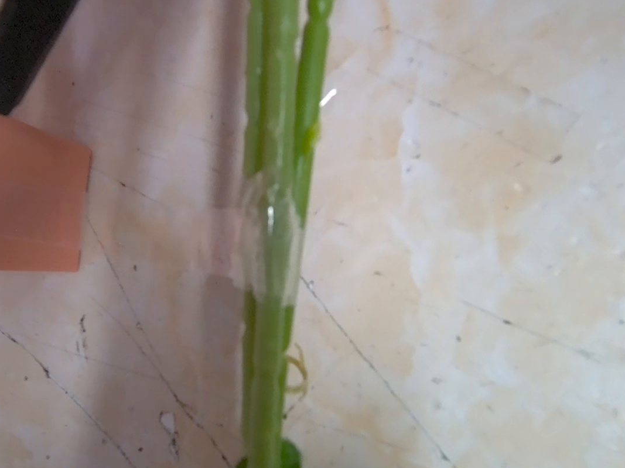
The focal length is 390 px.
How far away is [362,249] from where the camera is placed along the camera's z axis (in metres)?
0.115

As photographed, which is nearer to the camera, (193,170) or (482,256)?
(482,256)

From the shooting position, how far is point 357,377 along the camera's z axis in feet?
0.366

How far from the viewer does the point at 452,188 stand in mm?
112

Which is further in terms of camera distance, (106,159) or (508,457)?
(106,159)

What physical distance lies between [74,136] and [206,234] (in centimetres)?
6.7

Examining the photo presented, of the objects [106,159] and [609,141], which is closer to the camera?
[609,141]

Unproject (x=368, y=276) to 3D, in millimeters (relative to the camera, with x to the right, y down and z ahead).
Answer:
(15, 12, 114)

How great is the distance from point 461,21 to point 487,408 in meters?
0.094

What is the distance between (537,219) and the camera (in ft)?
0.350

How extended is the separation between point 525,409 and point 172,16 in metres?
0.152

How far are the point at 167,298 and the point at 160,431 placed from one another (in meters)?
0.042

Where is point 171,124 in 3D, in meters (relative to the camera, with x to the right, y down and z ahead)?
(-0.048, -0.035, 0.132)

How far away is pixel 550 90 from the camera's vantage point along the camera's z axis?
109 mm

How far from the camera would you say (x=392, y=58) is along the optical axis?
0.118 meters

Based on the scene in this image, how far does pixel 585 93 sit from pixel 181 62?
0.114 metres

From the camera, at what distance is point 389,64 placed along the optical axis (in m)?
0.118

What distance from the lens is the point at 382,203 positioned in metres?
0.115

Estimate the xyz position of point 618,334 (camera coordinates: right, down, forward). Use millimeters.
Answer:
(69, 22, 101)

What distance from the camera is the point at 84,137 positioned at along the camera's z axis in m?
0.139
